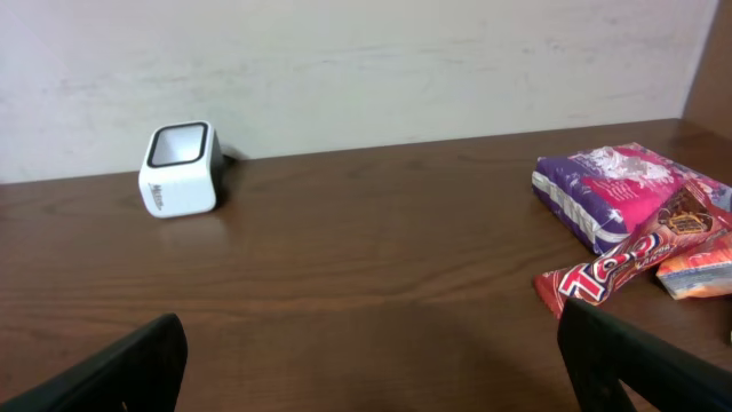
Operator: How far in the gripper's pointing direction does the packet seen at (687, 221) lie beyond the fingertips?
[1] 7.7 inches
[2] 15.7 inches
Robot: [1]
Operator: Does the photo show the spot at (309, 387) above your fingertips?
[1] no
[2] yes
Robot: [1]
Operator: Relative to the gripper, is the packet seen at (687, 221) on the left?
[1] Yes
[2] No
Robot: [2]
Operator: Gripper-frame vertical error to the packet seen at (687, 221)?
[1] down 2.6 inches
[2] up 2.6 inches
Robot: [1]
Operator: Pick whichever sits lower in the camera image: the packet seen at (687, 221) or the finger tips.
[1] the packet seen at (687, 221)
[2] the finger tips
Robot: [2]
